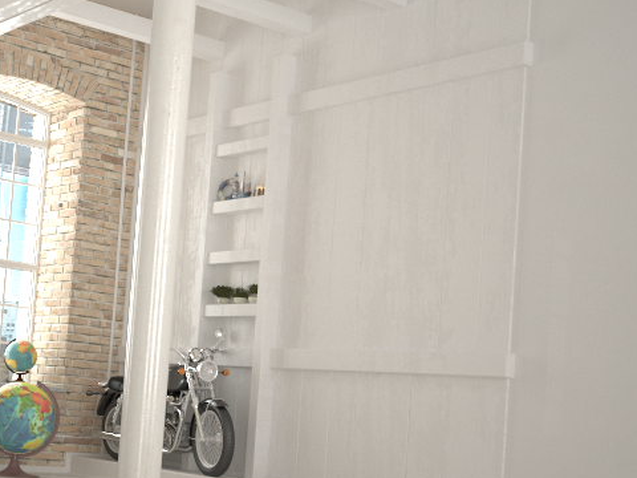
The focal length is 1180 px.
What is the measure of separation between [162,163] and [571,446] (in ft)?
11.9

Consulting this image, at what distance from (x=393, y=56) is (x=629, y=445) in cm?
366

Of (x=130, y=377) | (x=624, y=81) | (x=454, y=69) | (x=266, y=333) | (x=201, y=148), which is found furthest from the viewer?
(x=201, y=148)

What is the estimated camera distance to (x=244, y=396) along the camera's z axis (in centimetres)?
1065

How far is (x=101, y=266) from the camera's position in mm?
11878

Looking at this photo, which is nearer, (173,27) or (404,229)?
(173,27)

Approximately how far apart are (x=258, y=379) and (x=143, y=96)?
11.9ft

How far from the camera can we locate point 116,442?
11.4 meters

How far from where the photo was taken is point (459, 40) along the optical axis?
9563 mm

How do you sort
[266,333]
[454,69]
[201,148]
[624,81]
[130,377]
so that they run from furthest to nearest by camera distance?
1. [201,148]
2. [266,333]
3. [454,69]
4. [624,81]
5. [130,377]

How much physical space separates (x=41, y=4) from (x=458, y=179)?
3.38m

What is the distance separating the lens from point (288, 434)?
1019cm

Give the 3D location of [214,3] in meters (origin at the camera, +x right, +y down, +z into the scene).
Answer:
(-0.87, -1.95, 9.98)

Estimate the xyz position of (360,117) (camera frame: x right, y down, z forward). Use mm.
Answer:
(321, -998, 10173)

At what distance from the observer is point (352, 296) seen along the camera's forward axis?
9.93 meters

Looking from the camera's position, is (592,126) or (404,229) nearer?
(592,126)

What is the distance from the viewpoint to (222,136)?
37.1 feet

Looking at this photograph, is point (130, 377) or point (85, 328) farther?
point (85, 328)

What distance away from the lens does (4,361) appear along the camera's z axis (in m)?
11.7

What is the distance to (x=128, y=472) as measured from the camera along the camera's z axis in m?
6.26

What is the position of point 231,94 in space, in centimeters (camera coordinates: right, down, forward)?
(-82, -136, 1139)

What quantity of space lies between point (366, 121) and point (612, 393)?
3.11 metres

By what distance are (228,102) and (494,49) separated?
3.00 meters
